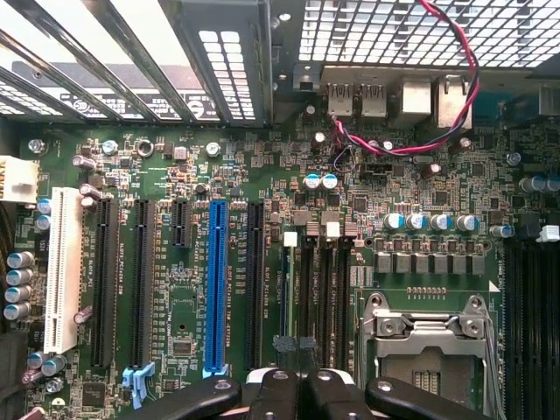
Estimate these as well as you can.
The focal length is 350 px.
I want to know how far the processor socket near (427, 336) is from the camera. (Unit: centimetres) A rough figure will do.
18 centimetres
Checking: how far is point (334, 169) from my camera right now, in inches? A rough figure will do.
8 inches
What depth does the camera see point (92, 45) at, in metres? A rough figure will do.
0.11 metres
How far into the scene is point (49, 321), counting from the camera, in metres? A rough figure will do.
0.18 metres
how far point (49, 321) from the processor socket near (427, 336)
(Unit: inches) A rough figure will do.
8 inches
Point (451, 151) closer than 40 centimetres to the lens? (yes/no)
yes
